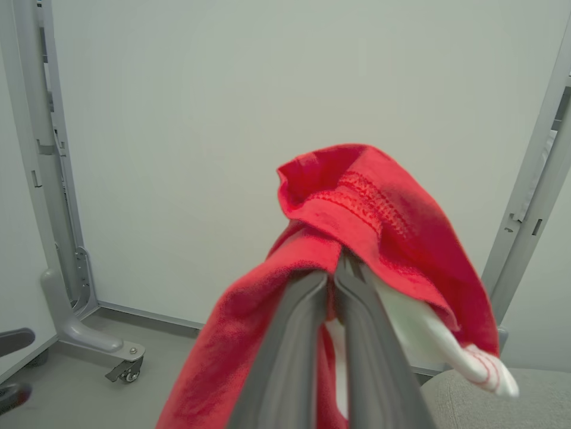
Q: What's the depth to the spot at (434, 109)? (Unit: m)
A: Maybe 0.501 m.
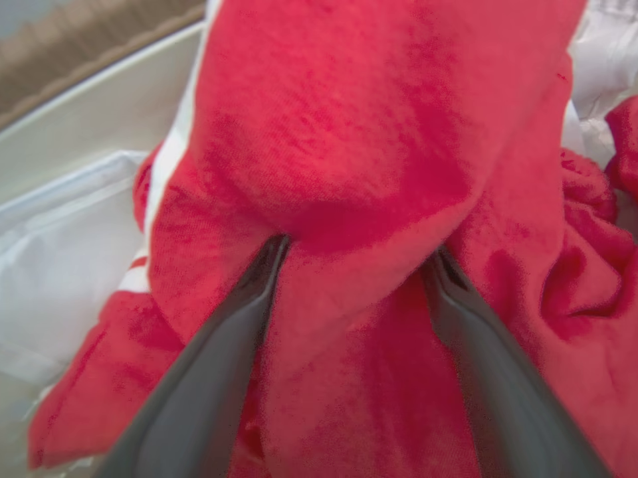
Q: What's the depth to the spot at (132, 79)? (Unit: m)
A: Maybe 0.082 m.
